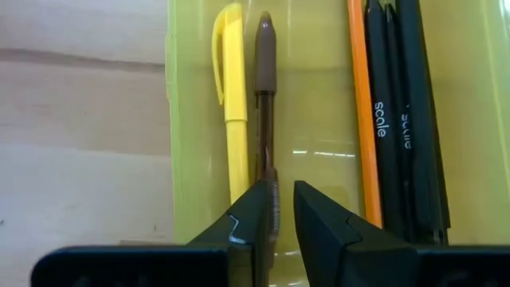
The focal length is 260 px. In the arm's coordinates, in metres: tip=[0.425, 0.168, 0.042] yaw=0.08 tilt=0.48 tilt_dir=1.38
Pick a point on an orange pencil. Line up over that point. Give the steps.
Orange pencil: at (362, 104)
Spot straight below the gripper: (273, 189)
Offset right in the image ≈ 0.049 m
Offset up in the image ≈ 0.044 m
Image right, in the arm's axes = (cos(yaw), sin(yaw)) = (cos(0.08), sin(0.08)) = (0.997, 0.080)
Image up, in the arm's axes = (-sin(yaw), cos(yaw)) = (-0.080, 0.997)
Move = offset right × image right + offset up × image up = 0.049 × (0.997, 0.080) + 0.044 × (-0.080, 0.997) = (0.045, 0.048) m
Goal = tip + move = (0.425, 0.168) + (0.045, 0.048) = (0.470, 0.216) m
Length of the move = √(0.045² + 0.048²) = 0.066 m
Already lined up (within 0.02 m)? 0.066 ≥ 0.02, so no
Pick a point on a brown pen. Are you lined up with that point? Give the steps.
Brown pen: at (267, 104)
Spot straight below the gripper: (273, 189)
Offset right in the image ≈ -0.003 m
Offset up in the image ≈ 0.042 m
Image right, in the arm's axes = (cos(yaw), sin(yaw)) = (cos(0.08), sin(0.08)) = (0.997, 0.080)
Image up, in the arm's axes = (-sin(yaw), cos(yaw)) = (-0.080, 0.997)
Move = offset right × image right + offset up × image up = -0.003 × (0.997, 0.080) + 0.042 × (-0.080, 0.997) = (-0.006, 0.042) m
Goal = tip + move = (0.425, 0.168) + (-0.006, 0.042) = (0.419, 0.210) m
Length of the move = √((-0.006)² + 0.042²) = 0.042 m
Lined up (within 0.02 m)? 0.042 ≥ 0.02, so no
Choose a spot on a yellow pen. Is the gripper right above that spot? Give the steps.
Yellow pen: at (231, 95)
Spot straight below the gripper: (273, 189)
Offset right in the image ≈ -0.020 m
Offset up in the image ≈ 0.046 m
Image right, in the arm's axes = (cos(yaw), sin(yaw)) = (cos(0.08), sin(0.08)) = (0.997, 0.080)
Image up, in the arm's axes = (-sin(yaw), cos(yaw)) = (-0.080, 0.997)
Move = offset right × image right + offset up × image up = -0.020 × (0.997, 0.080) + 0.046 × (-0.080, 0.997) = (-0.024, 0.044) m
Goal = tip + move = (0.425, 0.168) + (-0.024, 0.044) = (0.401, 0.212) m
Length of the move = √((-0.024)² + 0.044²) = 0.050 m
Lined up (within 0.02 m)? 0.050 ≥ 0.02, so no
